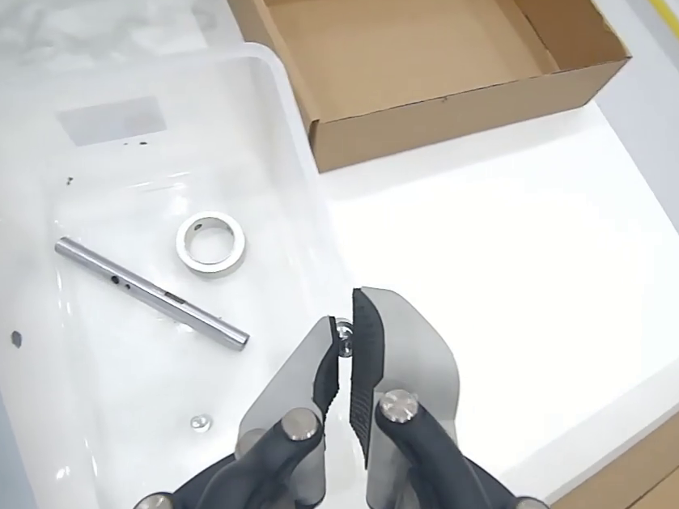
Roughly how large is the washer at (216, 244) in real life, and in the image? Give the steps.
Actual size ~ 5.0 cm
Endpoints: (176, 244), (245, 244)
Size in pixels = 245 - 176 = 69 px
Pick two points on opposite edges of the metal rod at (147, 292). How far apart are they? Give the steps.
Actual size ~ 15.4 cm
Endpoints: (56, 244), (244, 344)
Size in pixels = sqrt((244 - 56)**2 + (344 - 244)**2) = 213 px
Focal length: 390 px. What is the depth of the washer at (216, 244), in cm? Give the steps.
Depth = focal length * actual size / size in pixels = 390 * 5.0 / 69 = 28.3 cm
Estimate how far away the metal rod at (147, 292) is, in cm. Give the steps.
Depth = focal length * actual size / size in pixels = 390 * 15.4 / 213 = 28.2 cm
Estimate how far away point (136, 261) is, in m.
0.29
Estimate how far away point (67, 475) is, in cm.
24.4
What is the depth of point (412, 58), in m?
0.40
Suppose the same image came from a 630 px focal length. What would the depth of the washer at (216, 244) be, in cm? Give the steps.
Depth = focal length * actual size / size in pixels = 630 * 5.0 / 69 = 45.7 cm
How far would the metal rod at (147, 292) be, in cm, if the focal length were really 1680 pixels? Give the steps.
Depth = focal length * actual size / size in pixels = 1680 * 15.4 / 213 = 121.5 cm
